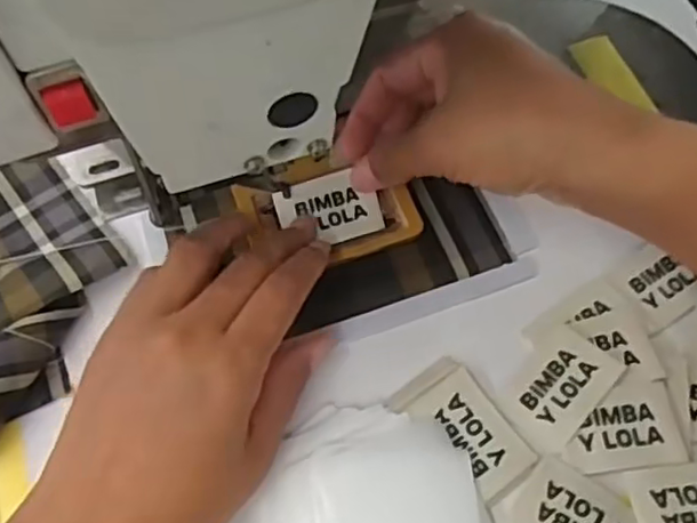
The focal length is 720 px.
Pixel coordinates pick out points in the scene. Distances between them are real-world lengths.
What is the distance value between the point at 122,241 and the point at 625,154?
22.7 centimetres

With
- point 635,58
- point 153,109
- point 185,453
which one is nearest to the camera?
point 153,109

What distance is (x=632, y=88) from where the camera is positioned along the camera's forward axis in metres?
0.381

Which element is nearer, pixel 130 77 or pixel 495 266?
pixel 130 77

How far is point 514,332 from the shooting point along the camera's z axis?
0.320 m

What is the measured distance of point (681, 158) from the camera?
252 millimetres

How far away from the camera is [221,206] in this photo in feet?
1.176

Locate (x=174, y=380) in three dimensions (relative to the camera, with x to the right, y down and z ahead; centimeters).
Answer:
(-6.3, 4.3, 25.9)

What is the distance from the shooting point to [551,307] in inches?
12.74

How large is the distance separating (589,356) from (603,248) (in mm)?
59

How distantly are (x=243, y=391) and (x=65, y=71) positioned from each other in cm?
12.5

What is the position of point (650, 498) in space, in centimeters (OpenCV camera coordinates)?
(11.7, 9.2, 28.0)

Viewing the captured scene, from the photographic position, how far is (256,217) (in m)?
0.349

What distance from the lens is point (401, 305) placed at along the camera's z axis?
0.329 meters

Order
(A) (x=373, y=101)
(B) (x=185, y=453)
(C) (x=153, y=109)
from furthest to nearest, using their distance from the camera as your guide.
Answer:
(A) (x=373, y=101) > (B) (x=185, y=453) > (C) (x=153, y=109)

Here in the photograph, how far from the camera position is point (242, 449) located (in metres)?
0.270

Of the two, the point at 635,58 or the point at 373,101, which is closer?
the point at 373,101

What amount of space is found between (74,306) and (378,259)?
0.142 meters

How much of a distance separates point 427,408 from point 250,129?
0.137 metres

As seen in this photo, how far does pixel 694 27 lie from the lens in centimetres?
40.3

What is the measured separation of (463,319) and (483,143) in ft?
0.278

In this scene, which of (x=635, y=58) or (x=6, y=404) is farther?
(x=635, y=58)

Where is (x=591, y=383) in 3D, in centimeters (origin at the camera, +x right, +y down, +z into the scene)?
(10.2, 5.1, 30.3)
